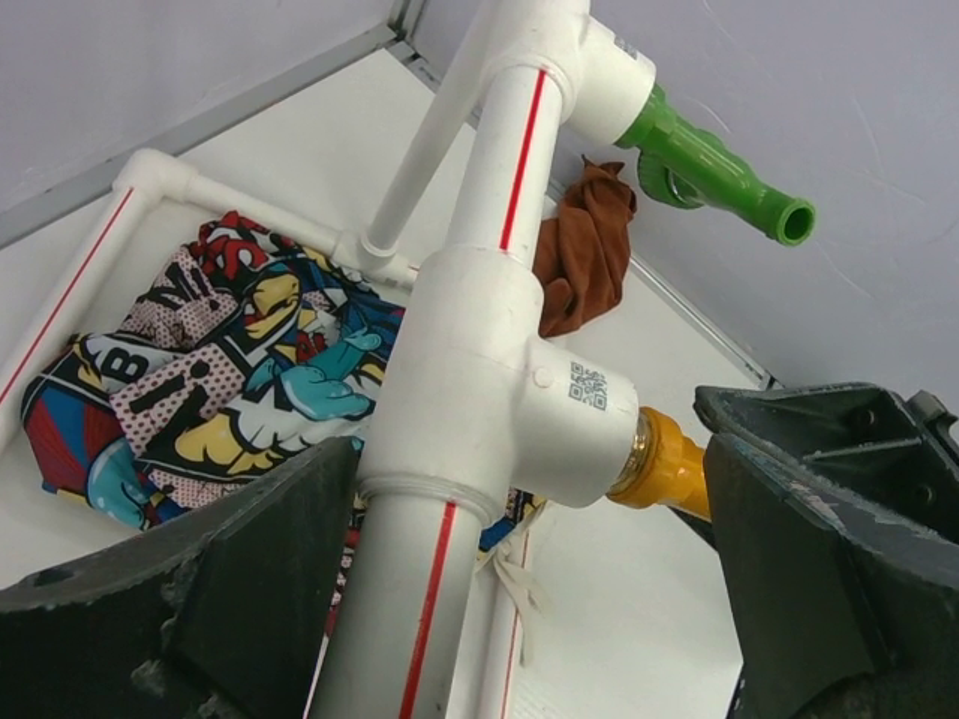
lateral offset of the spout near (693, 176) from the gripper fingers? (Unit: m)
0.068 to the right

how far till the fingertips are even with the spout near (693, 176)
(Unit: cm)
14.8

